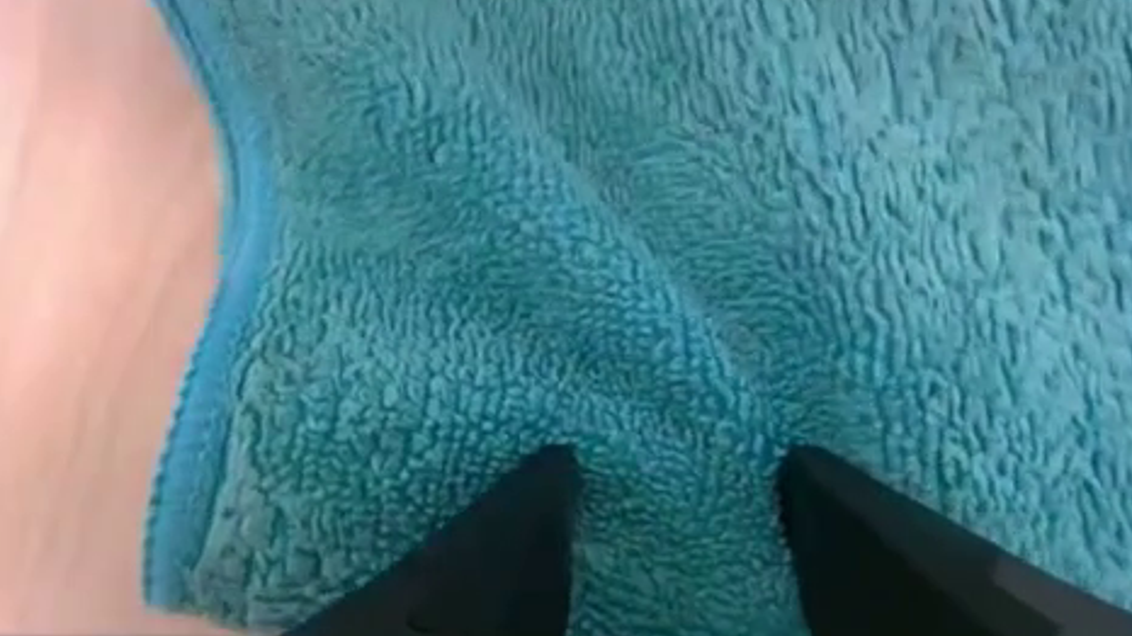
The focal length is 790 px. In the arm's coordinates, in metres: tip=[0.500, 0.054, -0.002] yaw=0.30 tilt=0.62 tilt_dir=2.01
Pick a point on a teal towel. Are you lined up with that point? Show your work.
Teal towel: at (676, 455)
Spot straight below the gripper: (671, 503)
Offset right in the image ≈ 0.001 m
Offset up in the image ≈ 0.007 m
Image right, in the arm's axes = (cos(yaw), sin(yaw)) = (cos(0.30), sin(0.30)) = (0.955, 0.296)
Image up, in the arm's axes = (-sin(yaw), cos(yaw)) = (-0.296, 0.955)
Move = offset right · image right + offset up · image up = 0.001 · (0.955, 0.296) + 0.007 · (-0.296, 0.955) = (-0.001, 0.007) m
New position = tip + move = (0.500, 0.054) + (-0.001, 0.007) = (0.499, 0.061) m
Length of the move = √((-0.001)² + 0.007²) = 0.007 m
Lined up (within 0.02 m)? 0.007 < 0.02, so yes
